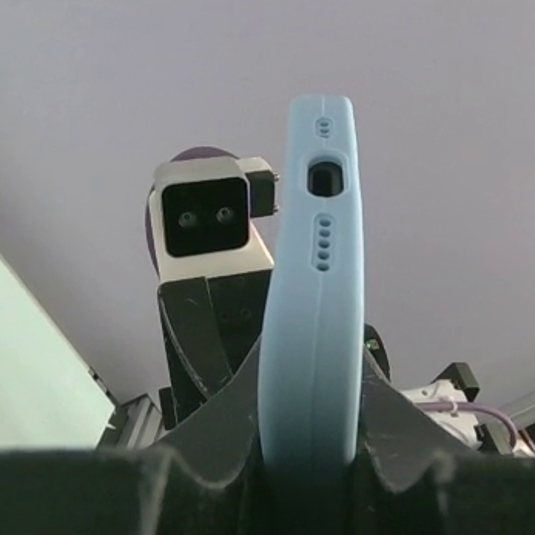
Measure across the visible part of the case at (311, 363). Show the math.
Actual size ≈ 1.3 cm
Edges: (261, 361), (361, 366)
Apparent size = √((361 - 261)² + (366 - 361)²) = 100 px
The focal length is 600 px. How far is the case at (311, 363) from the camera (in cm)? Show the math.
Distance from the camera = focal length · actual size / apparent size = 600 · 1.3 / 100 = 7.8 cm
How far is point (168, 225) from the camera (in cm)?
28.7
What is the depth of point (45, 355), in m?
0.719
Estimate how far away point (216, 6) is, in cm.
70.8
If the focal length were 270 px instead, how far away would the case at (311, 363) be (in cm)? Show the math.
Distance from the camera = focal length · actual size / apparent size = 270 · 1.3 / 100 = 3.5 cm
